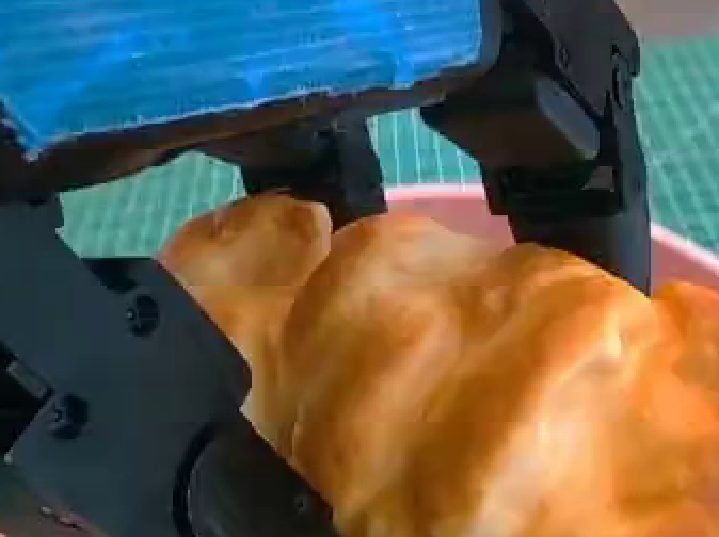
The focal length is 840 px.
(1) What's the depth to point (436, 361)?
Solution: 11.6cm
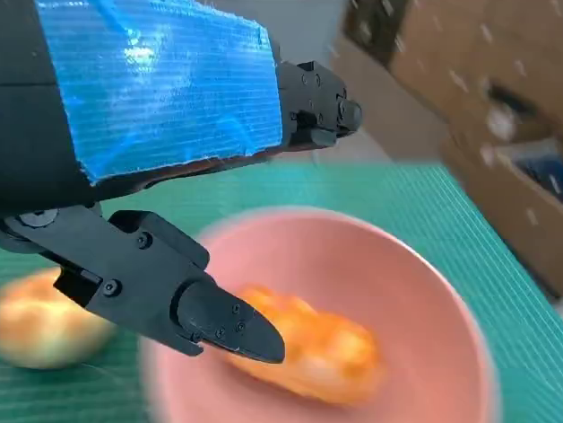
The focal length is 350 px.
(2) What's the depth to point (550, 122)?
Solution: 155.2cm
